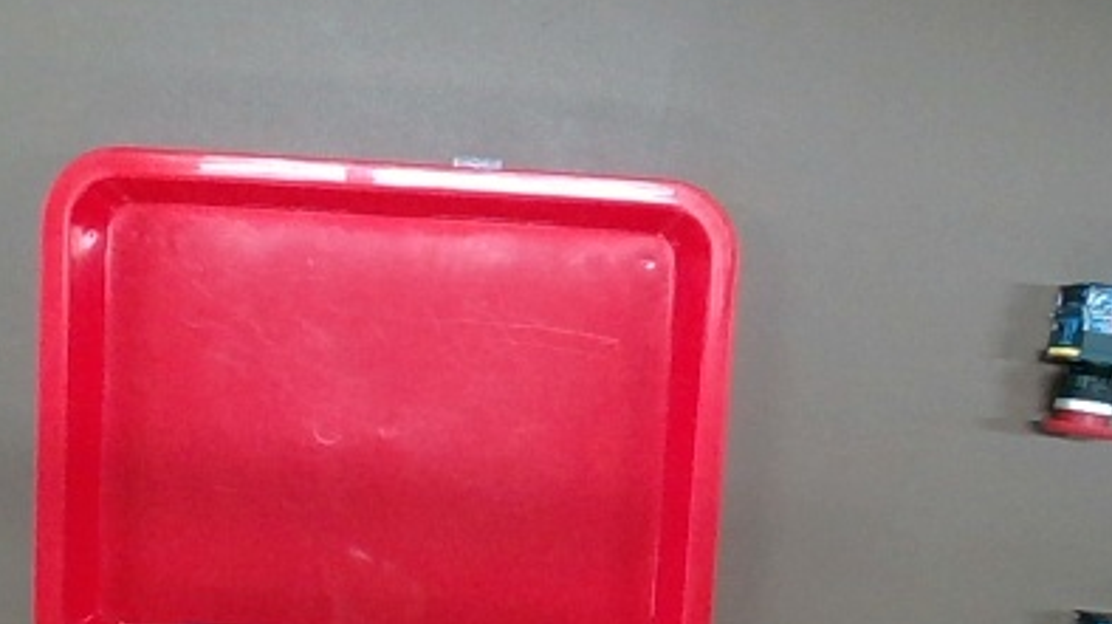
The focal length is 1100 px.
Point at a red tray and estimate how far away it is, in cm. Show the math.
Position in the image: (385, 419)
Opposite edges: (42, 415), (721, 451)
Size in pixels = sqrt((721 - 42)^2 + (451 - 415)^2) = 680 px
Actual size ≈ 32.9 cm
Depth = focal length * actual size / size in pixels = 1100 * 32.9 / 680 = 53.2 cm
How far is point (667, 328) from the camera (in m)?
0.562
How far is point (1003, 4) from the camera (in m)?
0.559
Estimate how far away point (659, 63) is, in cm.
55.1
